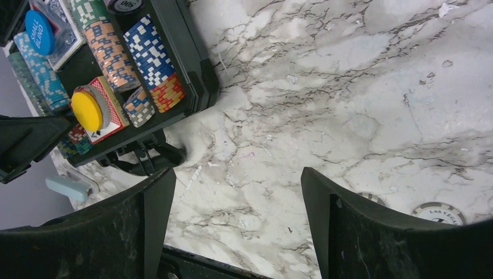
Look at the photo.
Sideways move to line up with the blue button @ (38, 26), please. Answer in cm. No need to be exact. left by 24cm
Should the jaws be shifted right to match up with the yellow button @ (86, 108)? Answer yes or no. no
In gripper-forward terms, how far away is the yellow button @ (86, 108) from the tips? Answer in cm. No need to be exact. 14cm
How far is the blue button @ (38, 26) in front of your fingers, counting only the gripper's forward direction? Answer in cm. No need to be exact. 21cm
